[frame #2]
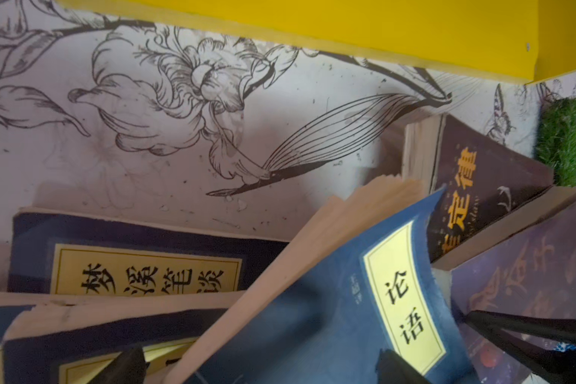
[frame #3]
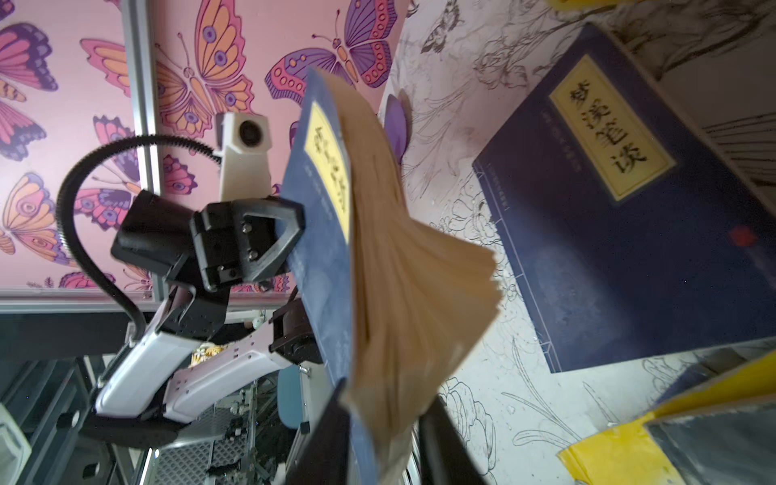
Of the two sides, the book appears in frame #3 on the right.
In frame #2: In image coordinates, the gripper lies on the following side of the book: left.
